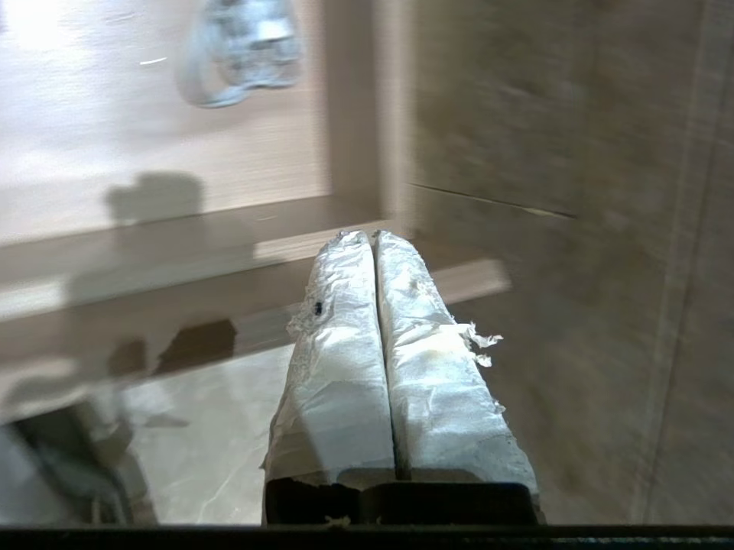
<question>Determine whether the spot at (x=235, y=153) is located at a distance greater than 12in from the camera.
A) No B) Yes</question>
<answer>B) Yes</answer>
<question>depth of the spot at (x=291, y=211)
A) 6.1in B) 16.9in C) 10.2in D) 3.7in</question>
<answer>B) 16.9in</answer>
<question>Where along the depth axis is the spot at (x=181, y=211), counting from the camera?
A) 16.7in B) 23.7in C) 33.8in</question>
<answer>A) 16.7in</answer>
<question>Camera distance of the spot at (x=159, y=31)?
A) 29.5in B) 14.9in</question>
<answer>B) 14.9in</answer>
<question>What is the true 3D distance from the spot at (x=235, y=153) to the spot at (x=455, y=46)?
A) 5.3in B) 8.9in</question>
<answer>B) 8.9in</answer>
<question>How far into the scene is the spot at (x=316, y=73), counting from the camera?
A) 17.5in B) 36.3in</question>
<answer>A) 17.5in</answer>
